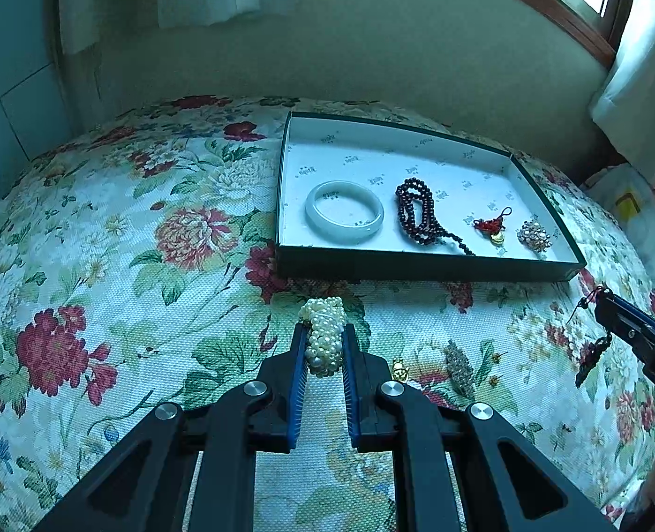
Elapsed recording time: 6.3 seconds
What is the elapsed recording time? 6.3 seconds
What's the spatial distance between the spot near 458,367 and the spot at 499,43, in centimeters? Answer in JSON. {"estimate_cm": 63.2}
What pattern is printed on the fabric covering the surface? The fabric has a pattern of flowers and green leaves.
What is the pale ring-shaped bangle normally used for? It is normally worn around the wrist as jewellery.
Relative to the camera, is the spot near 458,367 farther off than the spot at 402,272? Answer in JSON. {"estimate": false}
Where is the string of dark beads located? The string of dark beads is in the shallow box with the dark rim.
